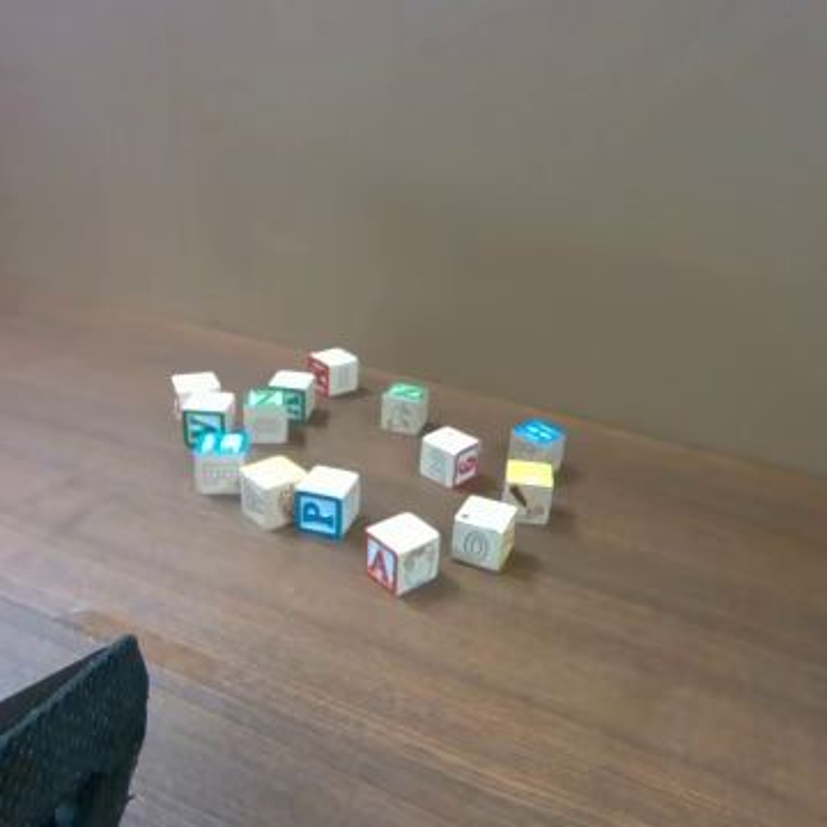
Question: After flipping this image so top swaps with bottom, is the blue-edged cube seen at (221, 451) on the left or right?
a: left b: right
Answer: a

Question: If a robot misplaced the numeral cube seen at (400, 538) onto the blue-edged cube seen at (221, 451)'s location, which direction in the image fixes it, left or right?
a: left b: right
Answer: b

